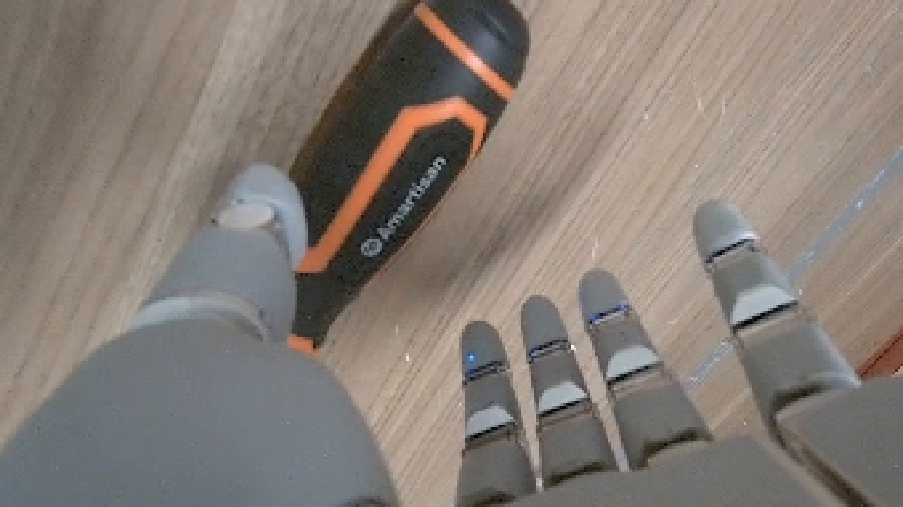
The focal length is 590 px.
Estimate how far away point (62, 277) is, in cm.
16.9
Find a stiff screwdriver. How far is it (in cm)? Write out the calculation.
Location: (394, 147)
Edge pixels: (330, 115), (437, 201)
Size in pixels = √((437 − 330)² + (201 − 115)²) = 137 px
True size ≈ 3.5 cm
Depth = focal length × true size / size in pixels = 590 × 3.5 / 137 = 15.1 cm
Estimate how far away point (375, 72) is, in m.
0.150
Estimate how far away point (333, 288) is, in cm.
17.0
